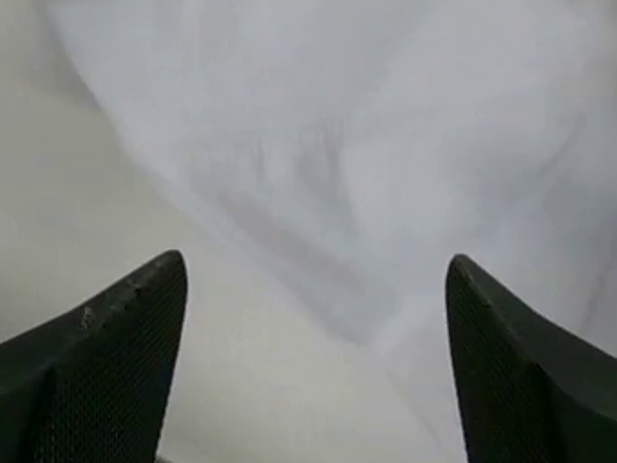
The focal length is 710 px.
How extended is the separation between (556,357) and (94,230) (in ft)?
1.111

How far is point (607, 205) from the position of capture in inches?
10.48

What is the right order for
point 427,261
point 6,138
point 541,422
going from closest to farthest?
point 541,422 → point 427,261 → point 6,138

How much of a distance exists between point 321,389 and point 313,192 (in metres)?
0.105

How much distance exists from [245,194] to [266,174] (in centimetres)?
1.7

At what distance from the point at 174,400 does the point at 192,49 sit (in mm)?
203

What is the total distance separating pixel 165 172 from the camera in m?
0.357

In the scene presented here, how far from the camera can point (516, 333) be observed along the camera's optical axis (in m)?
0.100

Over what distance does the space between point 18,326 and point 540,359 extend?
42.3cm

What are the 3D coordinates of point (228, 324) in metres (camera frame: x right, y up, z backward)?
(-0.041, -0.048, -0.376)

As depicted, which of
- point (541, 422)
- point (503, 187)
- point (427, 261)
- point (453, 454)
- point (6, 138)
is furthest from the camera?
point (6, 138)

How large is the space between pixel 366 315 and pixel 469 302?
21.6 cm

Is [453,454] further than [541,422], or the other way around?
[453,454]

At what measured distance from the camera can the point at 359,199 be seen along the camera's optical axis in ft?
1.030

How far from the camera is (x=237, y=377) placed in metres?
0.387

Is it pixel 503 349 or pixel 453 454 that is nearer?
pixel 503 349

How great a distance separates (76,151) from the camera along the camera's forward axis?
0.380 meters

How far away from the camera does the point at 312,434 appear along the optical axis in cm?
37.8

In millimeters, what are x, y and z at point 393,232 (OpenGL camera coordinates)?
(38, 0, -312)

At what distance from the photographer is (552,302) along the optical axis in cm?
29.1

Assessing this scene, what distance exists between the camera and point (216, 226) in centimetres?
35.6

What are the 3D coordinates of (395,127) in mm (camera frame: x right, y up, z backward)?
(36, 44, -294)

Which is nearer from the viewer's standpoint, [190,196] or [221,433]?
[190,196]
